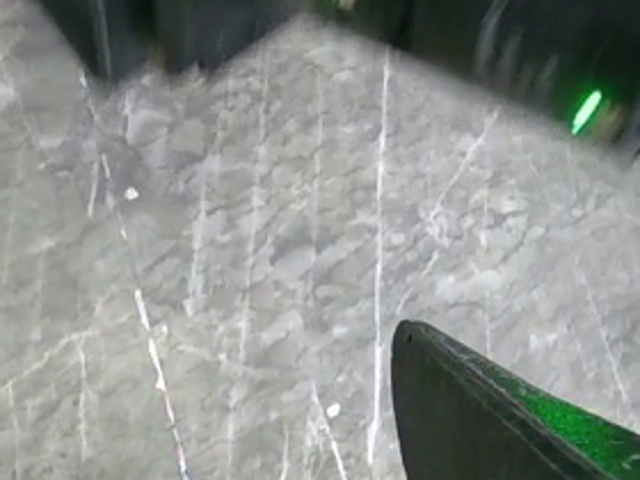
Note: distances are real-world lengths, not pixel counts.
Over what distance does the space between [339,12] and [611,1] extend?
0.058 meters

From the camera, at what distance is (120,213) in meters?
0.389

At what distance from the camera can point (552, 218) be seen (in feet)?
1.817

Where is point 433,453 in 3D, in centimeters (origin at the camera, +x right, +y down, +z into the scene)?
(1.5, 2.9, 12.7)

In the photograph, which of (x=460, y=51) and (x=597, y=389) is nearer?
(x=460, y=51)

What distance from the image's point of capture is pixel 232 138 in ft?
1.415

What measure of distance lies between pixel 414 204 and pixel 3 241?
8.92 inches

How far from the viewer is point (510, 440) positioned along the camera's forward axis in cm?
10.0

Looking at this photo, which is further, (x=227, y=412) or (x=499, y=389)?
(x=227, y=412)

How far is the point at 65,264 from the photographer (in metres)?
0.370

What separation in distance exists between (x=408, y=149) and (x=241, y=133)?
0.105m

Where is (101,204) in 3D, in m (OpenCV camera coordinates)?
(-0.096, -0.016, 0.385)

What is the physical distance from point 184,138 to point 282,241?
0.227 ft

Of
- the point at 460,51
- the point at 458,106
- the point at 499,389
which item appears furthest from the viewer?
the point at 458,106

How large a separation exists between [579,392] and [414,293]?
0.128 m

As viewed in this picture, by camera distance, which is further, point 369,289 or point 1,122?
point 369,289

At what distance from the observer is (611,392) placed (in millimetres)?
556

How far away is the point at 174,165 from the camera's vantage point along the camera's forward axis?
41.0 cm

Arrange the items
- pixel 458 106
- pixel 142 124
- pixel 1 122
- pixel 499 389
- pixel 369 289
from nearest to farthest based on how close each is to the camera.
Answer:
pixel 499 389 < pixel 1 122 < pixel 142 124 < pixel 369 289 < pixel 458 106

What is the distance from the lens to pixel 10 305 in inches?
13.87

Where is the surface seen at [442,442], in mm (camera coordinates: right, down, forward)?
(16, 27, 124)

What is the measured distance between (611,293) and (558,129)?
0.411 meters

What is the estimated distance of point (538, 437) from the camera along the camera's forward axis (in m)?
0.098
